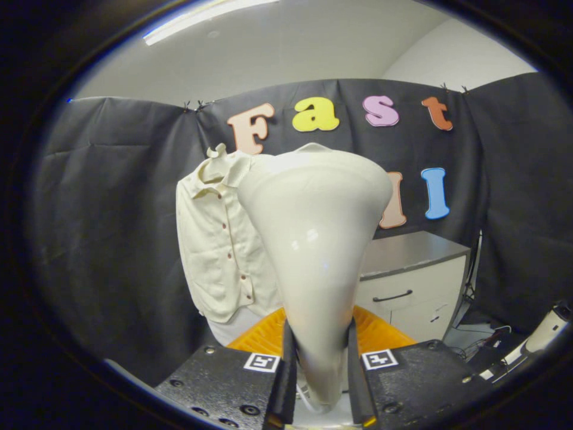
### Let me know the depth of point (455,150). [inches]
about 26.2 inches

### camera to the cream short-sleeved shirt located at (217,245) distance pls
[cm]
about 56.3 centimeters

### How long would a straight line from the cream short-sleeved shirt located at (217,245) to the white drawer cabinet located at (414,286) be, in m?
about 0.581 meters

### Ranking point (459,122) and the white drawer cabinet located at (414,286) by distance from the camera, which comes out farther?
point (459,122)

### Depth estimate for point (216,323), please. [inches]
about 22.5 inches

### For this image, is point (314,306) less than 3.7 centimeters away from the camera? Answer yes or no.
no

